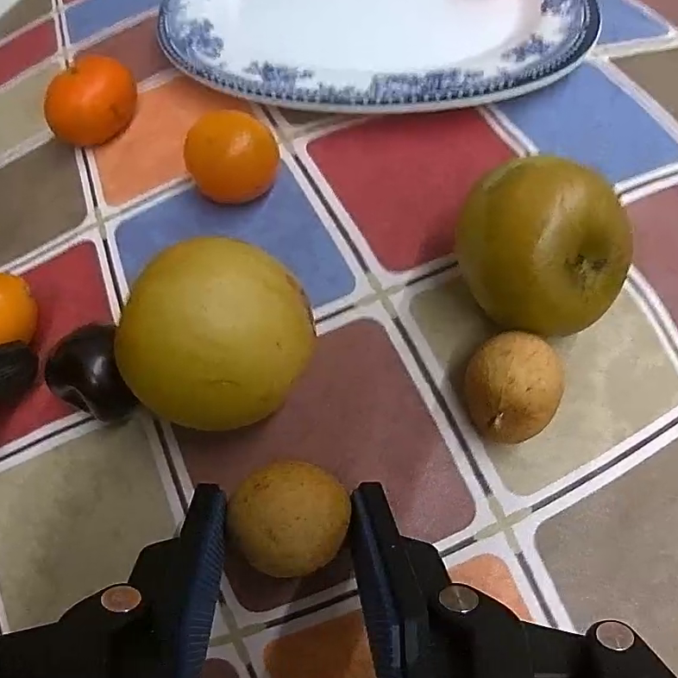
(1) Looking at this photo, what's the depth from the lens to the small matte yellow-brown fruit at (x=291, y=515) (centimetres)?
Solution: 10.9 centimetres.
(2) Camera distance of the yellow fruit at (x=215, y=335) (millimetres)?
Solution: 114 millimetres.
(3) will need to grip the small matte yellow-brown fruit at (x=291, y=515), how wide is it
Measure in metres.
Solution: 0.026 metres.
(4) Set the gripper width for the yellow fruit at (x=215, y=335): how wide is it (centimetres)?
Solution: 4.4 centimetres.
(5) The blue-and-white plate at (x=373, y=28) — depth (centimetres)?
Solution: 20.4 centimetres.
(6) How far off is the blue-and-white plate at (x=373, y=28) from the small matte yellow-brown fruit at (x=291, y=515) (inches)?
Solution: 8.2 inches.
